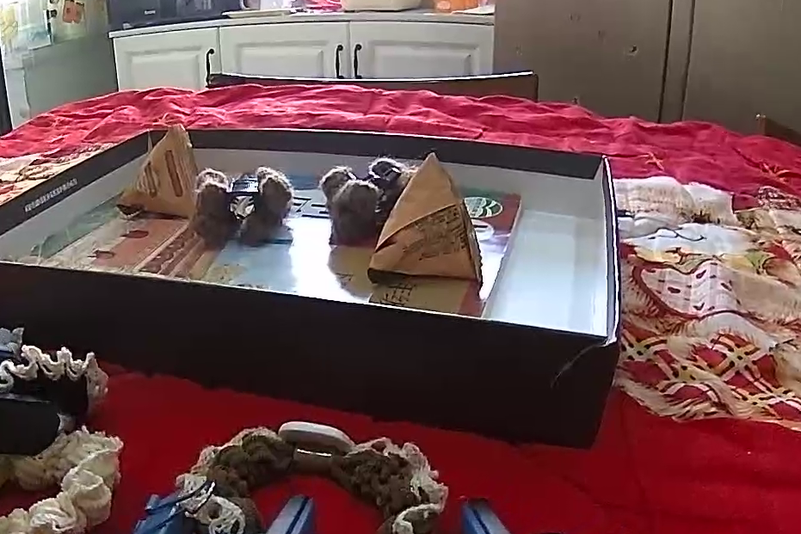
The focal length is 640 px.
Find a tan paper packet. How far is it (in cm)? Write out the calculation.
Position in the image: (429, 236)
Edge pixels: (425, 275), (436, 157)
Apparent size = √((436 - 425)² + (275 - 157)²) = 119 px
Real size ≈ 5.3 cm
Depth = focal length × real size / apparent size = 640 × 5.3 / 119 = 28.5 cm
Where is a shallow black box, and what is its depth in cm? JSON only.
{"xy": [525, 371], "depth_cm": 19.1}
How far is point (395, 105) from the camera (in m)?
0.611
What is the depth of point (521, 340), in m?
0.186
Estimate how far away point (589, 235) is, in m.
0.331
